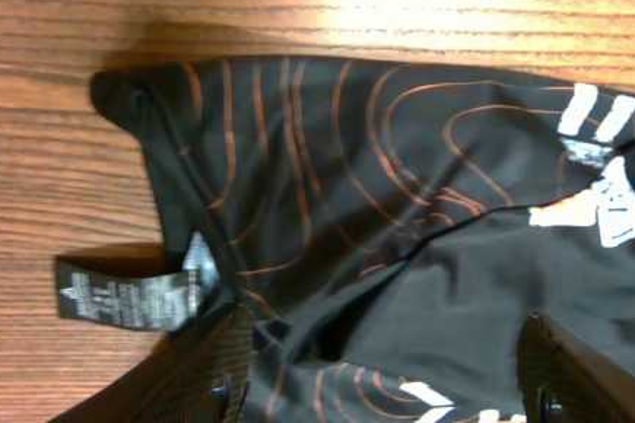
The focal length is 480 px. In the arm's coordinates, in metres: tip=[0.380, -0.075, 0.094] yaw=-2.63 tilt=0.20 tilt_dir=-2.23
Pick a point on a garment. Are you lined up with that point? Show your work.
Garment: pixel (365, 177)
Spot straight below the gripper: (341, 164)
Gap right in the image ≈ 0.009 m
Gap up in the image ≈ -0.005 m
Image right, in the arm's axes = (cos(yaw), sin(yaw)) = (cos(-2.63), sin(-2.63)) = (-0.872, -0.490)
Image up, in the arm's axes = (-sin(yaw), cos(yaw)) = (0.490, -0.872)
Move = gap right × image right + gap up × image up = 0.009 × (-0.872, -0.490) + (-0.005) × (0.490, -0.872) = (-0.010, 0.000) m
Goal = tip + move = (0.380, -0.075) + (-0.010, 0.000) = (0.370, -0.075) m
Length of the move = √((-0.010)² + 0.000²) = 0.010 m
Lined up (within 0.02 m)? 0.010 < 0.02, so yes
